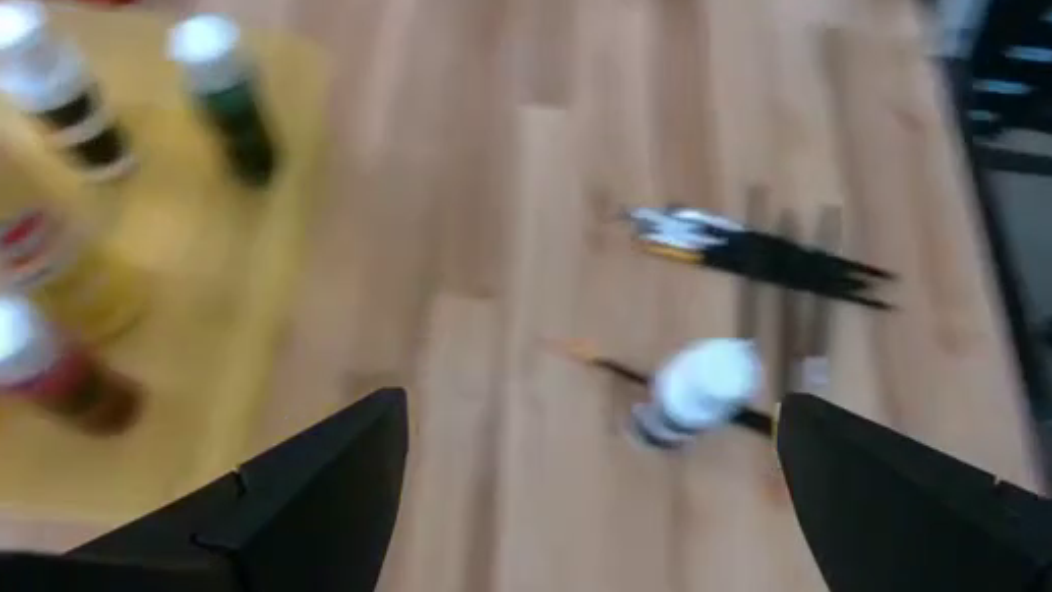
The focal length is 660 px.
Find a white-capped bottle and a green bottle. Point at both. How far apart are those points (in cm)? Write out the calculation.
White-capped bottle: pixel (41, 78), depth ~ 30.5 cm
Green bottle: pixel (204, 35), depth ~ 30.0 cm
Offset across the image ~ 8.1 cm
Depth offset = 30.5 - 30.0 = 0.5 cm
Straight-line distance = sqrt(offset across the image**2 + depth offset**2) = sqrt(8.1**2 + 0.5**2) = 8.1 cm
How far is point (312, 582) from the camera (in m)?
0.07
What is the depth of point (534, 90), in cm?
44.1
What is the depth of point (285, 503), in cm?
6.8
